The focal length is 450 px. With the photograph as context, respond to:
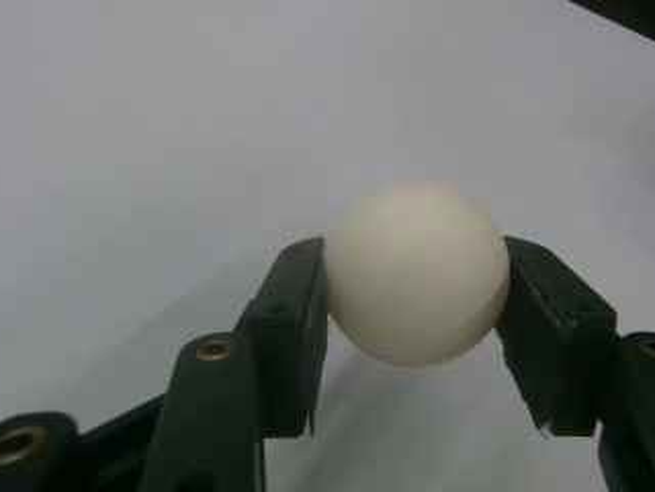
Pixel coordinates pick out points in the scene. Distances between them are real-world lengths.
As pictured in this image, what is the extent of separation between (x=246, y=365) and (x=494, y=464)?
10.0 centimetres

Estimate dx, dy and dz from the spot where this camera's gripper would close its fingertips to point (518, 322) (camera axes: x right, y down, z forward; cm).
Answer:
(1.6, 0.7, -3.1)

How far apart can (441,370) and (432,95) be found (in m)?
0.164

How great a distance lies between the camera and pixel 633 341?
6.4 cm

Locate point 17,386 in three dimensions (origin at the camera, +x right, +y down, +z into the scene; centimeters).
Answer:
(-8.5, 3.9, 13.0)

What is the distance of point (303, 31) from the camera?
27.2cm

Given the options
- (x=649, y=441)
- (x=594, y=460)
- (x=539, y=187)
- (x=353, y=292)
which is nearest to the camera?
(x=649, y=441)

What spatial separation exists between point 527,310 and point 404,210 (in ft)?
0.098

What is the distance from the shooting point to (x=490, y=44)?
0.972 ft

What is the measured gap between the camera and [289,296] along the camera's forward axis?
0.078 metres

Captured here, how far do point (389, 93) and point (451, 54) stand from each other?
7.0 centimetres

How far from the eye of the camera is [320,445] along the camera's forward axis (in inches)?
5.01

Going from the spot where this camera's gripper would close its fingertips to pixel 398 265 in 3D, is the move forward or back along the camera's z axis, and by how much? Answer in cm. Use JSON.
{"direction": "back", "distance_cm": 4.3}

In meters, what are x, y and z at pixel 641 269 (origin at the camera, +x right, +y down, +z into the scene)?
(0.139, 0.010, 0.183)

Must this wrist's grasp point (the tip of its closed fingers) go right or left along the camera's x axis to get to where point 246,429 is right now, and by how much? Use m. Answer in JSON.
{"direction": "left", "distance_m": 0.030}

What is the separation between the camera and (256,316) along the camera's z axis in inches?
2.83

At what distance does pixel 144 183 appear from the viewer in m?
0.181

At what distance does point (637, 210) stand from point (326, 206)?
157mm

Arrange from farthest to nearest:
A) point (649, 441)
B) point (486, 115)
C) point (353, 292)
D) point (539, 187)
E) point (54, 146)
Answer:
1. point (486, 115)
2. point (539, 187)
3. point (54, 146)
4. point (353, 292)
5. point (649, 441)

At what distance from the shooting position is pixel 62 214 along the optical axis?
0.167m

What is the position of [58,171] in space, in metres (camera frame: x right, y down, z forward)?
(-0.103, -0.029, 0.180)

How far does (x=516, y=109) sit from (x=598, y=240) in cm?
9.8

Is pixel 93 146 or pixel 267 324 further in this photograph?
pixel 93 146

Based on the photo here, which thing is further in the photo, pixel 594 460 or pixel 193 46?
pixel 193 46

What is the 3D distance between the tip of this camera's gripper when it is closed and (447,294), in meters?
0.043

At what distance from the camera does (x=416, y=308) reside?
0.230 feet

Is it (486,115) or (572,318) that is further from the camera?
(486,115)
